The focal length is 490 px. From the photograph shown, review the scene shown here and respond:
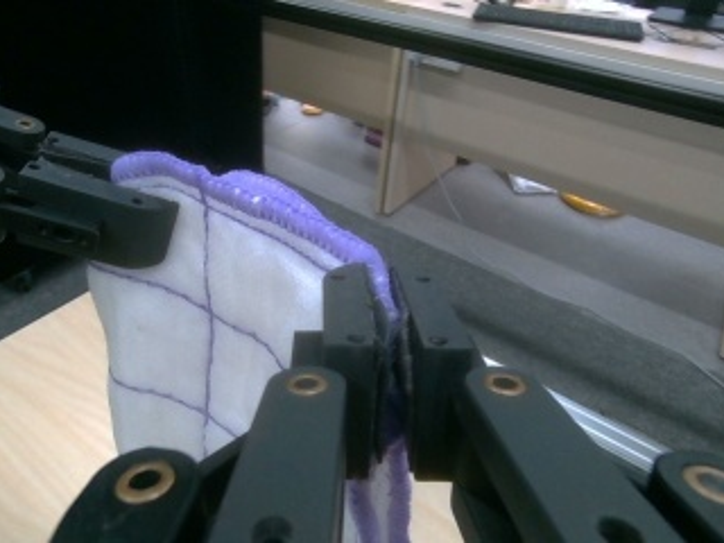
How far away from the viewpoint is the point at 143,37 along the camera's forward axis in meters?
1.186

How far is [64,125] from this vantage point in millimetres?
1150

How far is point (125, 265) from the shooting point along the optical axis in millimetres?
129

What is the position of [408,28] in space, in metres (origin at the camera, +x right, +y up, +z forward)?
(0.093, 0.494, 1.003)

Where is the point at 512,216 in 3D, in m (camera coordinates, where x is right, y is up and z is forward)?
(0.585, 0.217, 1.968)

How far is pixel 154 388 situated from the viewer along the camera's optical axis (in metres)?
0.168

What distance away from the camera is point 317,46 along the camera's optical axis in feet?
5.509

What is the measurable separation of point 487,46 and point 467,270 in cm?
85.6

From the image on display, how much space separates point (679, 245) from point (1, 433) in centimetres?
213.7

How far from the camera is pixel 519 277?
1.673 meters

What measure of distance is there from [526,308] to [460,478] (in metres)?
1.561

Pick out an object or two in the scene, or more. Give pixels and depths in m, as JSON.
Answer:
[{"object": "cloth", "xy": [191, 329], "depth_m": 0.155}]

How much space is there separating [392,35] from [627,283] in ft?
3.897

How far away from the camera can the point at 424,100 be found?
158.3 cm

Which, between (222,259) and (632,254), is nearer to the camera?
(222,259)

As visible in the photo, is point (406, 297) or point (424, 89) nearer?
point (406, 297)

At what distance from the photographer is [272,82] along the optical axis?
1.890 metres

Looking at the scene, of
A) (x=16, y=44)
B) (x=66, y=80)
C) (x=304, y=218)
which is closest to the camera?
(x=304, y=218)
